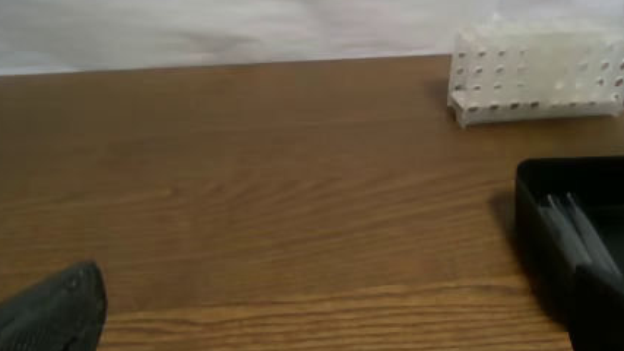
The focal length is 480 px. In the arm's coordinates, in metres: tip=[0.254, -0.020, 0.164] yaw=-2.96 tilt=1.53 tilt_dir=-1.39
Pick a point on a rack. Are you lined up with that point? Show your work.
Rack: at (545, 72)
Where the gripper would land if it went straight down: below the image
Offset right in the image ≈ 0.186 m
Offset up in the image ≈ 0.378 m
Image right, in the arm's axes = (cos(yaw), sin(yaw)) = (cos(-2.96), sin(-2.96)) = (-0.984, -0.181)
Image up, in the arm's axes = (-sin(yaw), cos(yaw)) = (0.181, -0.984)
Move = offset right * image right + offset up * image up = 0.186 * (-0.984, -0.181) + 0.378 * (0.181, -0.984) = (-0.115, -0.406) m
Target = tip + move = (0.254, -0.020) + (-0.115, -0.406) = (0.139, -0.426) m
Length of the move = sqrt((-0.115)^2 + (-0.406)^2) = 0.422 m
Lined up (within 0.02 m)? 0.422 >= 0.02, so no
